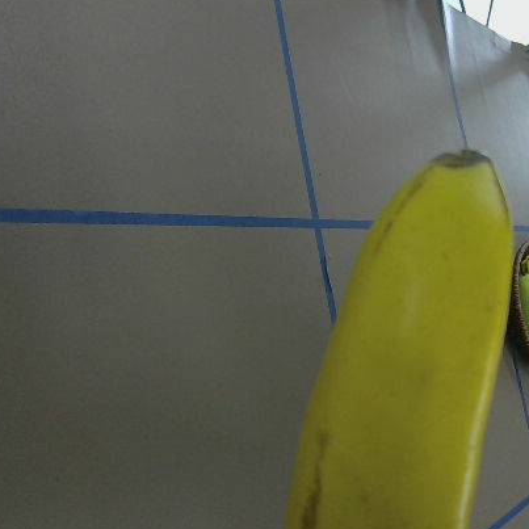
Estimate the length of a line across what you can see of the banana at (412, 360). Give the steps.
Physical span: about 3.8 cm
Opposite edges: (330, 345), (495, 375)
Span in pixels = sqrt((495 - 330)^2 + (375 - 345)^2) = 168 px
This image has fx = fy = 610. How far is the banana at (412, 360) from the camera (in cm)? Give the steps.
Distance = focal length * physical span / span in pixels = 610 * 3.8 / 168 = 13.8 cm
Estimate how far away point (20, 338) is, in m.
0.40
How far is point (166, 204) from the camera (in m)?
0.52
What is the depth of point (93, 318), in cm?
44.4
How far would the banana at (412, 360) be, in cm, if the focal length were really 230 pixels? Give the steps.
Distance = focal length * physical span / span in pixels = 230 * 3.8 / 168 = 5.2 cm
